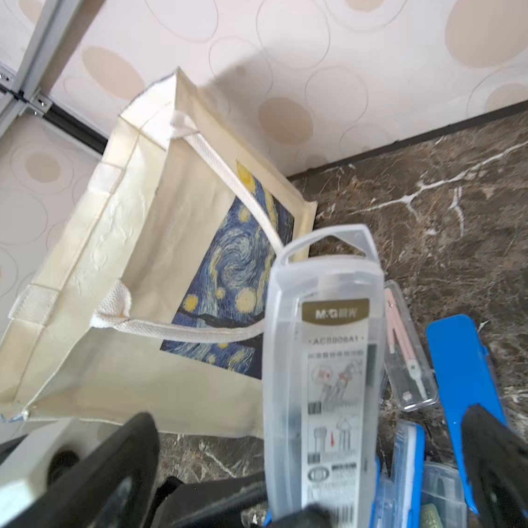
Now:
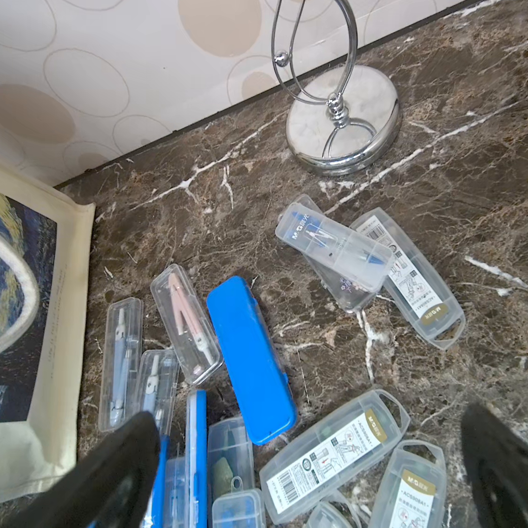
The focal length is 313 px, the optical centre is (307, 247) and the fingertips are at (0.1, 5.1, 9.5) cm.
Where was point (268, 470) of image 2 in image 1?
out of view
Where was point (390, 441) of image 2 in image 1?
out of view
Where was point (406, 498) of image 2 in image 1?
out of view
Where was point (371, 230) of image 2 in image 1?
out of view
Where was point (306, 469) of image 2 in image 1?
out of view
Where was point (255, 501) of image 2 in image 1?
out of view
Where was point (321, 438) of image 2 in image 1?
out of view
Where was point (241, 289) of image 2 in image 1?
[472, 332]
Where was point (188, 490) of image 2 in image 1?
[400, 521]
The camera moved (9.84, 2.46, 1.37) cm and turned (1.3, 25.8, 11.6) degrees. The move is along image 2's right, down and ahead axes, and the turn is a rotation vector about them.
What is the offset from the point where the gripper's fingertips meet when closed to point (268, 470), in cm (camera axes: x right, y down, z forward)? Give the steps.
Match in image 1: out of view, so can't triangulate
Depth by eye ≈ 27.4 cm
Right of the camera ≈ -3.5 cm
Down from the camera ≈ 18.2 cm
Offset = (right, down, depth) - fingertips = (-3.5, 18.2, 27.4) - (0.1, 5.1, 9.5) = (-3.6, 13.1, 17.9) cm
Between the fingers? no
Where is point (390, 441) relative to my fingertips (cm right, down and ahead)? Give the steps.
Match in image 1: out of view, so can't triangulate
Depth by eye ≈ 25.3 cm
Right of the camera ≈ 6.7 cm
Down from the camera ≈ 14.7 cm
Offset = (right, down, depth) - fingertips = (6.7, 14.7, 25.3) - (0.1, 5.1, 9.5) = (6.6, 9.6, 15.8) cm
Between the fingers? no
